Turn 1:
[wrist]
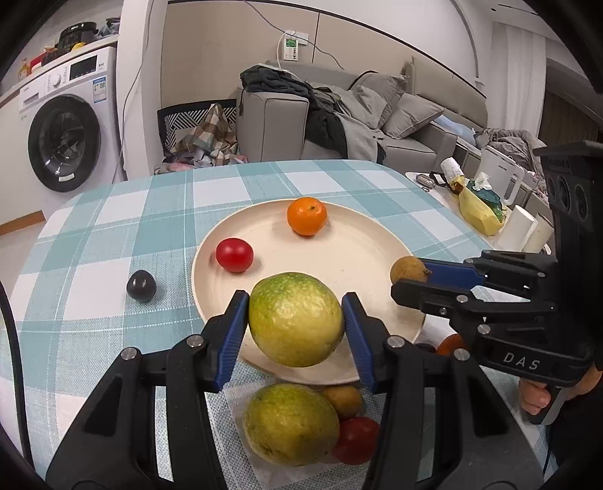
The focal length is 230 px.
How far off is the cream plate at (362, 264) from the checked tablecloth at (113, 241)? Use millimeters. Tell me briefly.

Looks like 312 mm.

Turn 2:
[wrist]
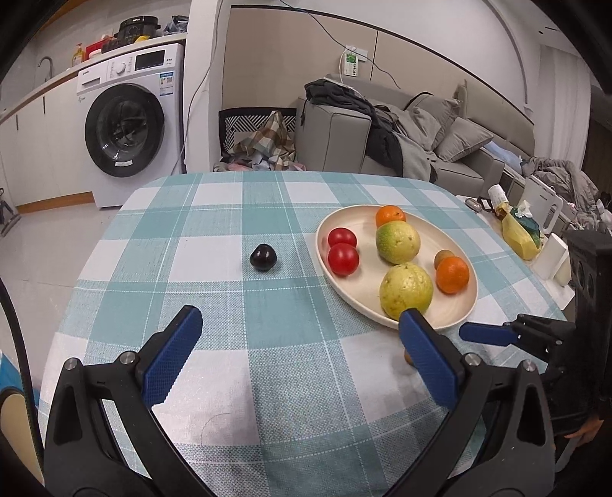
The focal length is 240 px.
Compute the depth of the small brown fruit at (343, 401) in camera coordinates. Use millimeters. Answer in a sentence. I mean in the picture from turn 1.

Its depth is about 121 mm.

